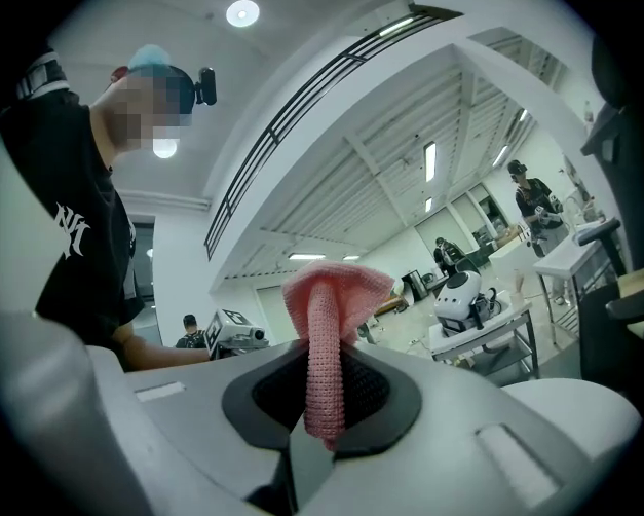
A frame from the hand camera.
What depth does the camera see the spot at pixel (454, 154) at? Approx. 2.61 m
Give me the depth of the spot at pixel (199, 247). Approx. 3.39 m
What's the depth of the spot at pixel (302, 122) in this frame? Approx. 1.41 m
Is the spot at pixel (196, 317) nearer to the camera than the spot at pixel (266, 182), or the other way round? The spot at pixel (266, 182)
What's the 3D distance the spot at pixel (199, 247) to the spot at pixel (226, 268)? Approx. 1.66 m
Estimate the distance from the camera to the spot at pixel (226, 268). Approx. 2.60 m
